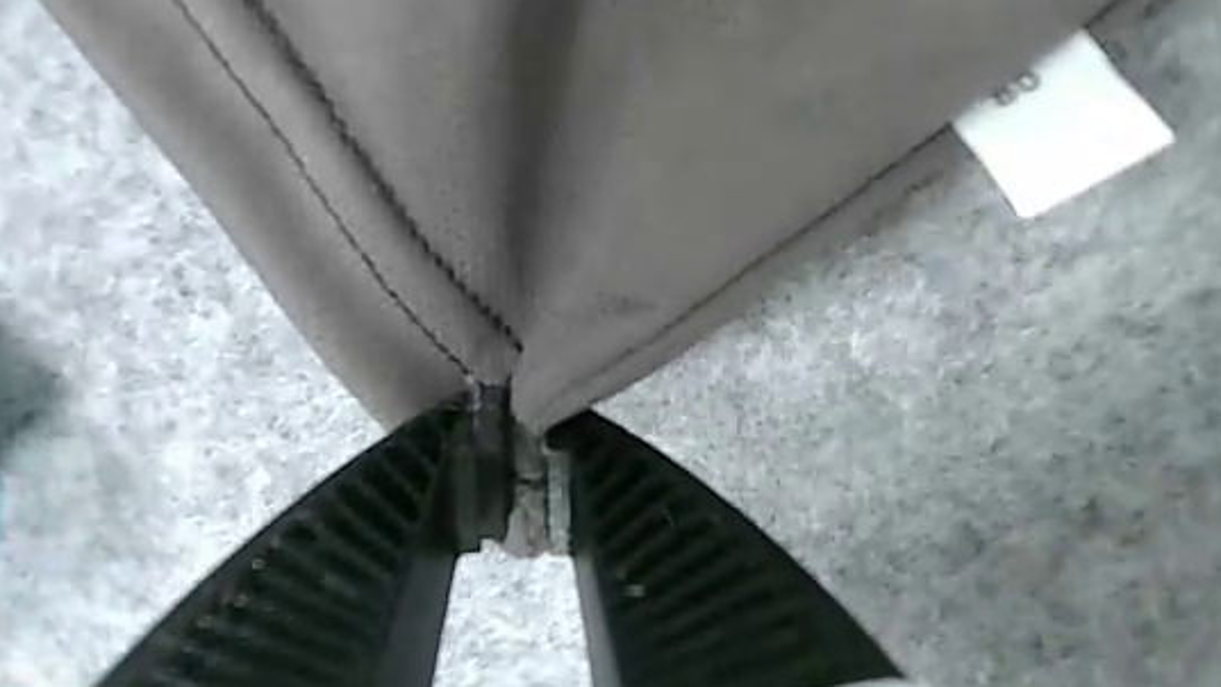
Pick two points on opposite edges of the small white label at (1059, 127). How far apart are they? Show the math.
Physical span: about 1.5 cm
Opposite edges: (1023, 75), (1099, 183)
Span in pixels = sqrt((1099 - 1023)^2 + (183 - 75)^2) = 132 px
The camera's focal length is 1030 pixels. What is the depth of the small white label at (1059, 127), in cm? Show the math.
Depth = focal length * physical span / span in pixels = 1030 * 1.5 / 132 = 11.7 cm
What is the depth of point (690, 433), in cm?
13.6
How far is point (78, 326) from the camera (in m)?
0.138
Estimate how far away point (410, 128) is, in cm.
12.0
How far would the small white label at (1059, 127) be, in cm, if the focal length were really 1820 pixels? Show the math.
Depth = focal length * physical span / span in pixels = 1820 * 1.5 / 132 = 20.7 cm
